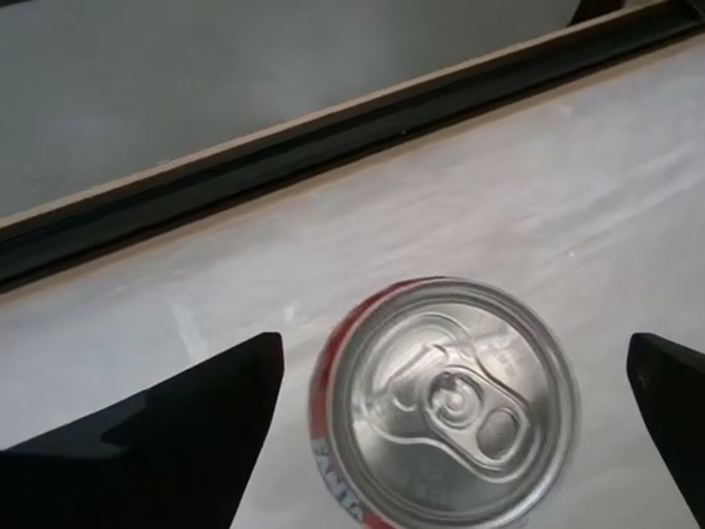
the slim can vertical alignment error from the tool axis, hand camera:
Down 0.7 centimeters
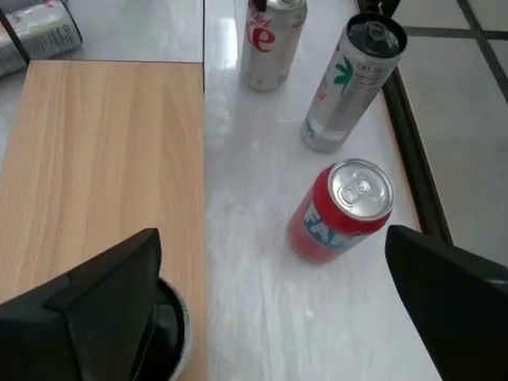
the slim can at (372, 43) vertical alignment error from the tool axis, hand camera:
Up 7.0 centimeters
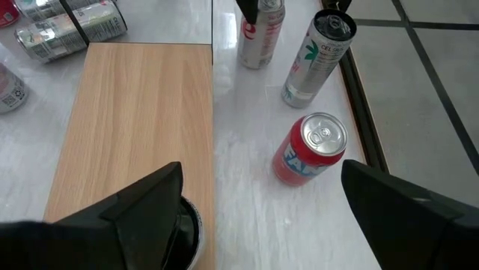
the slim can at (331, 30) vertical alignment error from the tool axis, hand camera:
Up 7.1 centimeters
